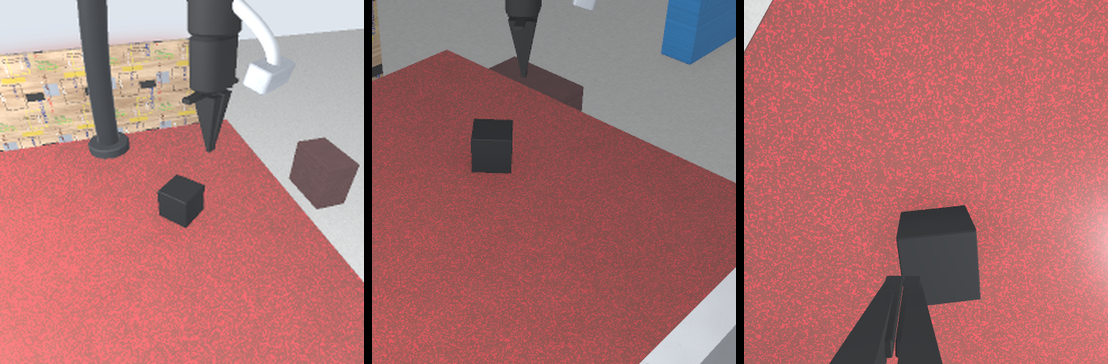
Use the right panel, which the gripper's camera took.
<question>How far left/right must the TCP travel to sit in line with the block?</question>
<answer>Right 18 millimetres.</answer>
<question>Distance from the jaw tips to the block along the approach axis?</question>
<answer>Approximately 75 millimetres.</answer>
